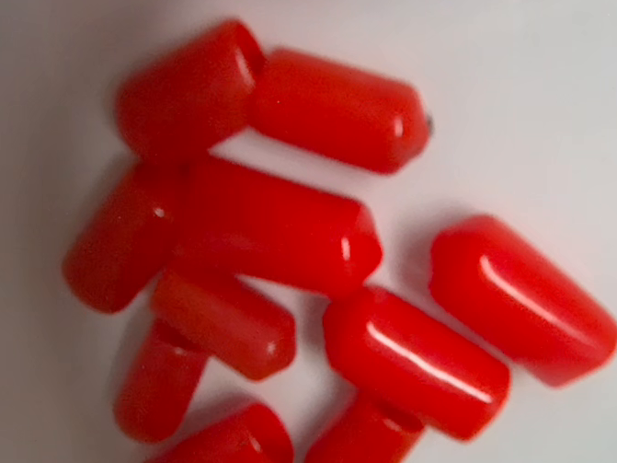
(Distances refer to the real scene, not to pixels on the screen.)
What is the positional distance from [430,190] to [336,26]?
0.86 inches

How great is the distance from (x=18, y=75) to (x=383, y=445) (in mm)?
67

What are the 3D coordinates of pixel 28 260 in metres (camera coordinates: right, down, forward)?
(-0.040, 0.004, 0.093)

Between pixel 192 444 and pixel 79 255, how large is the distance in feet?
0.100

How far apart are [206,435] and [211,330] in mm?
18

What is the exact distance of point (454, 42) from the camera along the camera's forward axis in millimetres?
71

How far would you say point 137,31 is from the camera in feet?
0.259

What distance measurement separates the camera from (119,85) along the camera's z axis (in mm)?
81

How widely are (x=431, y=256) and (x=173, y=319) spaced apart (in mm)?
36

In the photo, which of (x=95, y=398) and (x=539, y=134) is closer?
(x=539, y=134)

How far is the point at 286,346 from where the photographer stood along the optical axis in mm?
85

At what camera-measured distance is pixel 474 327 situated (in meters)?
0.079

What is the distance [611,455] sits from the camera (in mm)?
86

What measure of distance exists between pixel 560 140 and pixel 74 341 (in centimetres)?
7.4

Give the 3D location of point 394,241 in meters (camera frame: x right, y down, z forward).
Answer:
(0.012, 0.001, 0.081)

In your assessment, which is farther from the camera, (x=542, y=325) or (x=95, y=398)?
(x=95, y=398)

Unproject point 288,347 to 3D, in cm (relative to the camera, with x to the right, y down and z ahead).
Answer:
(-0.2, 1.5, 8.5)

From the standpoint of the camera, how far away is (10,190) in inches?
3.53

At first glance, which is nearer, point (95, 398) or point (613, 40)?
point (613, 40)

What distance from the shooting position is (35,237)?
91 millimetres

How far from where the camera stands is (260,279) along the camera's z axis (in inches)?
3.30
